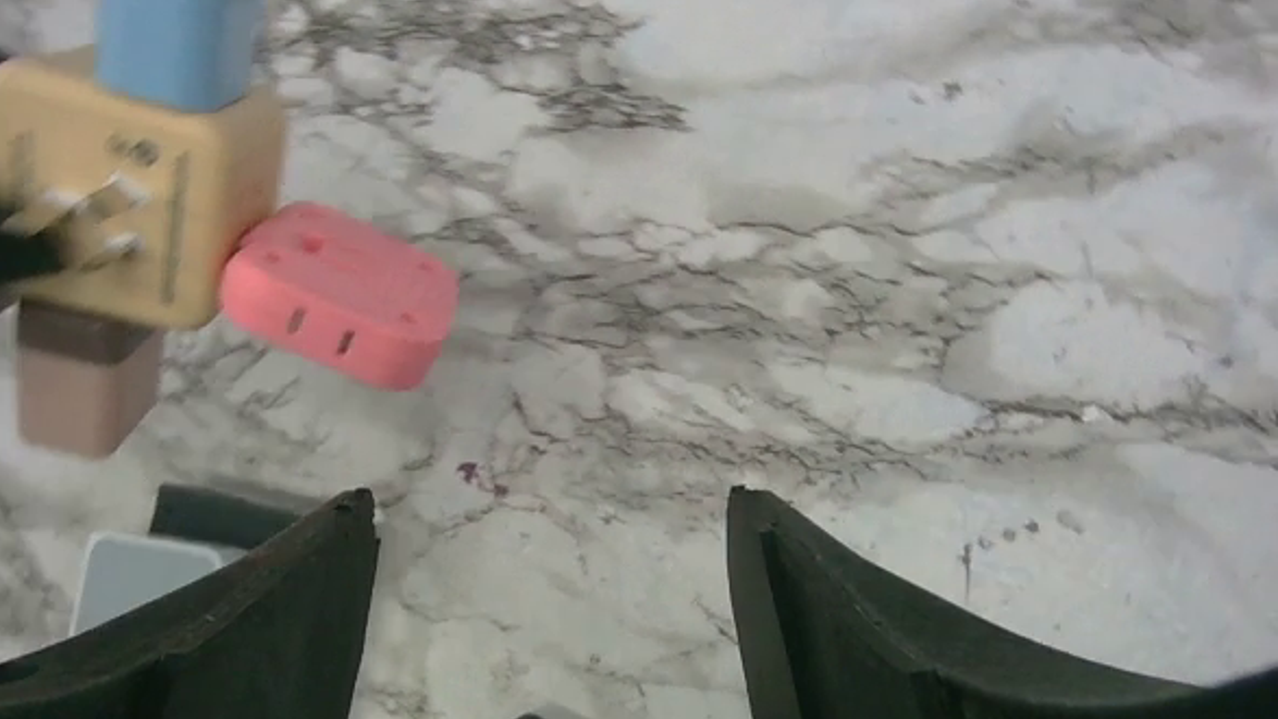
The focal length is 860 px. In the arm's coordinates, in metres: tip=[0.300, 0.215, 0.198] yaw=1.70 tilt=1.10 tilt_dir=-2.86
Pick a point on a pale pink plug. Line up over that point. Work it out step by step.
Pale pink plug: pixel (323, 284)
Where the gripper would land: (719, 546)
Error right in the picture ≈ -0.072 m
Error up in the picture ≈ 0.060 m
Picture right, in the arm's axes = (cos(yaw), sin(yaw)) = (cos(1.70), sin(1.70)) = (-0.129, 0.992)
Picture up, in the arm's axes = (-sin(yaw), cos(yaw)) = (-0.992, -0.129)
Move = error right * picture right + error up * picture up = -0.072 * (-0.129, 0.992) + 0.060 * (-0.992, -0.129) = (-0.050, -0.079) m
Goal = tip + move = (0.300, 0.215) + (-0.050, -0.079) = (0.250, 0.136) m
Length of the move = sqrt((-0.050)^2 + (-0.079)^2) = 0.093 m
Lined up before the move (within 0.02 m)? 0.093 >= 0.02, so no
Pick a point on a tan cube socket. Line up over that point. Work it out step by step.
Tan cube socket: pixel (192, 179)
Where the gripper would land: (719, 546)
Error right in the picture ≈ -0.092 m
Error up in the picture ≈ 0.081 m
Picture right, in the arm's axes = (cos(yaw), sin(yaw)) = (cos(1.70), sin(1.70)) = (-0.129, 0.992)
Picture up, in the arm's axes = (-sin(yaw), cos(yaw)) = (-0.992, -0.129)
Move = error right * picture right + error up * picture up = -0.092 * (-0.129, 0.992) + 0.081 * (-0.992, -0.129) = (-0.068, -0.102) m
Goal = tip + move = (0.300, 0.215) + (-0.068, -0.102) = (0.232, 0.113) m
Length of the move = sqrt((-0.068)^2 + (-0.102)^2) = 0.123 m
Lined up before the move (within 0.02 m)? 0.123 >= 0.02, so no
